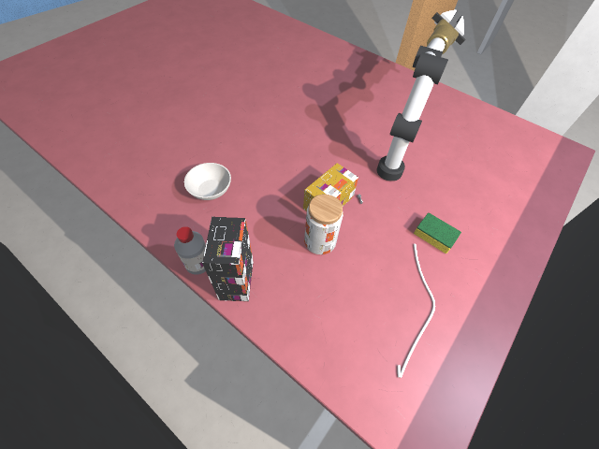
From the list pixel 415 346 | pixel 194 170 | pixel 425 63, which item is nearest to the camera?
pixel 415 346

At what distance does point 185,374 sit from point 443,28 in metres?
1.405

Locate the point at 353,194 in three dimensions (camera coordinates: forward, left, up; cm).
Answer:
(87.0, -13.8, 7.8)

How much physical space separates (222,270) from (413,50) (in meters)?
1.449

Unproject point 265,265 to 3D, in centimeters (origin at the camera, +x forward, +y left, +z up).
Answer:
(76.8, 7.8, -9.2)

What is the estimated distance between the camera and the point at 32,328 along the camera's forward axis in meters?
0.859

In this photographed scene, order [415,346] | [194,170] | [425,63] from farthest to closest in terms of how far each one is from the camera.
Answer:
[194,170] → [425,63] → [415,346]

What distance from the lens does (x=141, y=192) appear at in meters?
0.871

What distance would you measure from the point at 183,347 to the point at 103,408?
1.742 ft

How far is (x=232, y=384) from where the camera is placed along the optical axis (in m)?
1.259

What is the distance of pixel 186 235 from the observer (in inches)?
25.91

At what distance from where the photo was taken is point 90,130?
3.247 feet

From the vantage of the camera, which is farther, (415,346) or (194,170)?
(194,170)

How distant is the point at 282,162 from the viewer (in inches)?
37.22

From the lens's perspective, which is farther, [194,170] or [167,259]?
[194,170]

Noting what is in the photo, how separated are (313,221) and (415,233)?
0.287 metres

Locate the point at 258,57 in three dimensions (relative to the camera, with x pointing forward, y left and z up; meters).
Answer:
(1.228, 0.148, 0.607)

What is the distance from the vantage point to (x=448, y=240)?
0.783 m

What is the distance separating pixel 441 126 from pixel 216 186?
709mm

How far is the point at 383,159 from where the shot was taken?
91.6cm

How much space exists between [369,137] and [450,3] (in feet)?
3.615

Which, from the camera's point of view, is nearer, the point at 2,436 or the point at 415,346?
the point at 2,436

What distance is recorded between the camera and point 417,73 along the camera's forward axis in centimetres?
74.6
